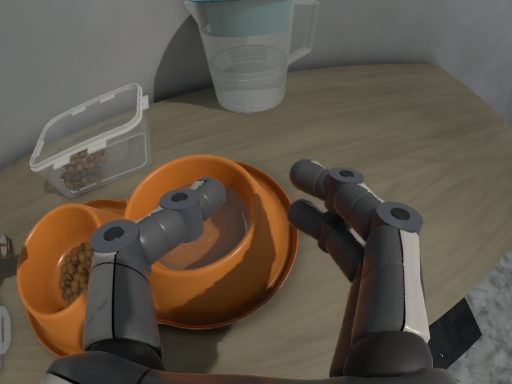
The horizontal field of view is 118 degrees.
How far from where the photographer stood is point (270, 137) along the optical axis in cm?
27.0

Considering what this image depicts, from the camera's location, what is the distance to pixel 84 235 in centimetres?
19.3

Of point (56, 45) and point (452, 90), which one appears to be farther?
point (452, 90)

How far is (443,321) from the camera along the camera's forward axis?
472 millimetres

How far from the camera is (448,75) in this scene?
0.397 metres

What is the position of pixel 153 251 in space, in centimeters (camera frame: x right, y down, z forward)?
(-3.8, 2.2, 8.6)

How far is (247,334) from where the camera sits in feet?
0.497

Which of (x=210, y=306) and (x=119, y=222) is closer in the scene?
(x=119, y=222)

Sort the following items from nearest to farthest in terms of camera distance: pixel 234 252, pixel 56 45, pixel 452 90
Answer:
pixel 234 252, pixel 56 45, pixel 452 90

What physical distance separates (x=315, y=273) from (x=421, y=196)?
0.139m

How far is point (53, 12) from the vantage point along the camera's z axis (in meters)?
0.181

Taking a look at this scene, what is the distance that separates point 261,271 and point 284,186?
90mm

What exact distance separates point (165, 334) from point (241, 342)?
56 millimetres

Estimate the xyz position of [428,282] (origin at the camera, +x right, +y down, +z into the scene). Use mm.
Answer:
(142, 74, 160)

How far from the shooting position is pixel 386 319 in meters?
0.040

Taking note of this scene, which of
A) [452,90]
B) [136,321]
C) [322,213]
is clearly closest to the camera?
[136,321]

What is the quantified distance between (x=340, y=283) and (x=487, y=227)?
0.187 m

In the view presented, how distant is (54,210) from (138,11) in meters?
0.260

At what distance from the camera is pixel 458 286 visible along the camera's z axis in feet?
0.502

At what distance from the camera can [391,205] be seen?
78 mm

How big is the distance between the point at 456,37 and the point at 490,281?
4.319 feet

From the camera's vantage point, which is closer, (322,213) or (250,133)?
(322,213)

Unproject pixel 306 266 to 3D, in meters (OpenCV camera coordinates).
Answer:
(0.038, 0.057, 0.180)
